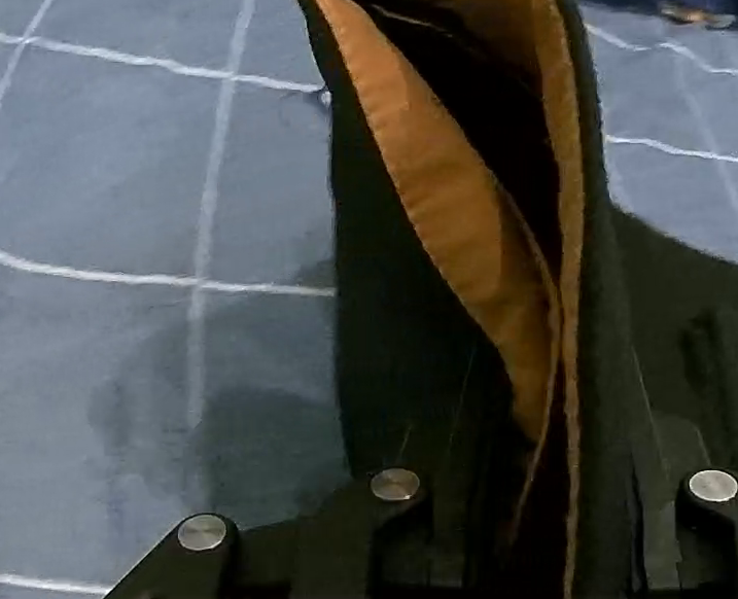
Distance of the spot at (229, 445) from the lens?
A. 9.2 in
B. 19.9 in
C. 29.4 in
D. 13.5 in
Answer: A. 9.2 in
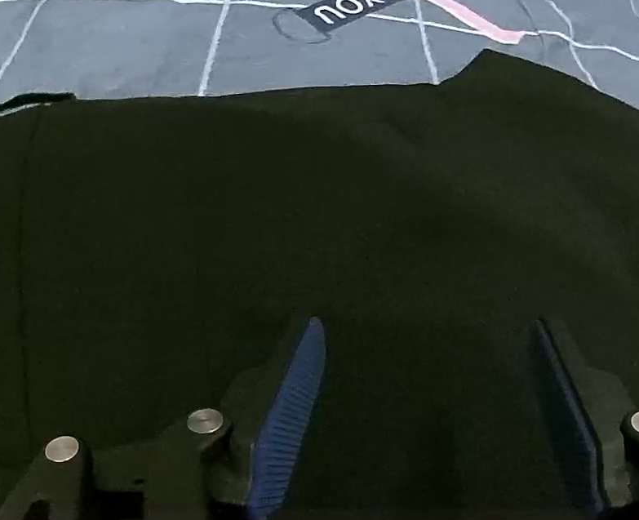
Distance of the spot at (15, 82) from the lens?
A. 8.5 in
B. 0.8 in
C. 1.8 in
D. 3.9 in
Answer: A. 8.5 in
